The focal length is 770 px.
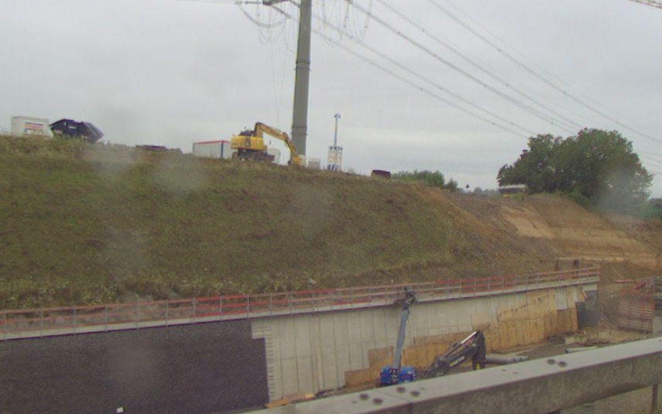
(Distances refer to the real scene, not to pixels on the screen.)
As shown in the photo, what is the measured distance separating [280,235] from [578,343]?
1162 inches

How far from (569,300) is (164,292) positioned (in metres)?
43.0

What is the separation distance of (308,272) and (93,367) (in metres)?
20.4

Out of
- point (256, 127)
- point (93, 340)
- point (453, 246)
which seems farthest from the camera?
point (256, 127)

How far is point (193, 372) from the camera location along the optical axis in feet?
145

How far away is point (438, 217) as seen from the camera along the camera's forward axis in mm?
76541

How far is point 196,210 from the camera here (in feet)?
187

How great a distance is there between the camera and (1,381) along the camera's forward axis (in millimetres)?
36793

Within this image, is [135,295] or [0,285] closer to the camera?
[0,285]

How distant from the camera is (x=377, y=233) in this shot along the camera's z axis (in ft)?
221

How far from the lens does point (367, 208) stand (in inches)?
2791

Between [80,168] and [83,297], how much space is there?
14.6m

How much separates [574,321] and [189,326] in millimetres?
43745

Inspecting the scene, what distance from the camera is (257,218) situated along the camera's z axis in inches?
2368

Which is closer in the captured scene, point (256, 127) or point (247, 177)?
point (247, 177)

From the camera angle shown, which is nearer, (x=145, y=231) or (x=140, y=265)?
(x=140, y=265)

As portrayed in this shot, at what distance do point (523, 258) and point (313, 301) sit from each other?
100ft

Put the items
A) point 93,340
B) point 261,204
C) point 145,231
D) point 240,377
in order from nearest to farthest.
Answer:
point 93,340
point 240,377
point 145,231
point 261,204

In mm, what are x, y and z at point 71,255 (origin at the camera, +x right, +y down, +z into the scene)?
(-15938, 2890, 46336)

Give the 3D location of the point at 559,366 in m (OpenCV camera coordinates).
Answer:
(17.34, 11.64, 59.14)

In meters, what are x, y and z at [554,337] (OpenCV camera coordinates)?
(20.10, 11.43, 70.47)

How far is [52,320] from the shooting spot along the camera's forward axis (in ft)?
137

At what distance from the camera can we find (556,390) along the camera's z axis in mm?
50161
